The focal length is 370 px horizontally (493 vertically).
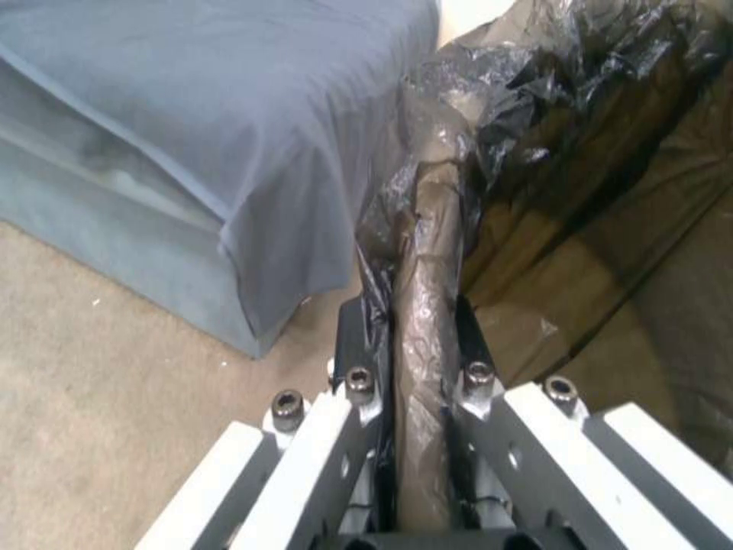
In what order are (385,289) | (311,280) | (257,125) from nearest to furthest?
(385,289) < (257,125) < (311,280)

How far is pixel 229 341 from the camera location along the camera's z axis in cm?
55.8

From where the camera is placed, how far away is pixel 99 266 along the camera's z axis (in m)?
0.593

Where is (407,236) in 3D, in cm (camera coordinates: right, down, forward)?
(1.3, -1.1, 12.4)

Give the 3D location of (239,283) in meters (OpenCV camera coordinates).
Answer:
(-0.124, 0.002, 0.370)

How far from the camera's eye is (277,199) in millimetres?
365

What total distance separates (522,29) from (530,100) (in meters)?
0.025

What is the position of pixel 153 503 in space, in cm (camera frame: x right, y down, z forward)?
(-23.8, 18.8, 41.9)

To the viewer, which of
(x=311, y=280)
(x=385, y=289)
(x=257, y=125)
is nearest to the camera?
(x=385, y=289)

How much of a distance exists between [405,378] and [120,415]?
50.8 centimetres

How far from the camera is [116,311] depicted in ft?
1.889

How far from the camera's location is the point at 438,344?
0.349 feet

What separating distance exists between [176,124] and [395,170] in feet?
0.967

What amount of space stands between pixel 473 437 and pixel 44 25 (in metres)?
0.523

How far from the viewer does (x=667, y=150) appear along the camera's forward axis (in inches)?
7.02

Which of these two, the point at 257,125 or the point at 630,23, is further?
the point at 257,125

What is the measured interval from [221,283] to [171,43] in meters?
0.216

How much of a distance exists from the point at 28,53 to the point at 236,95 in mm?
213

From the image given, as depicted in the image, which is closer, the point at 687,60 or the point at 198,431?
the point at 687,60

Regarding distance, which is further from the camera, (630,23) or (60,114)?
(60,114)

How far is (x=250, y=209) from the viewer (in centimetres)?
34.5

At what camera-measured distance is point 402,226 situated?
12.7 centimetres

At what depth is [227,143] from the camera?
13.53 inches
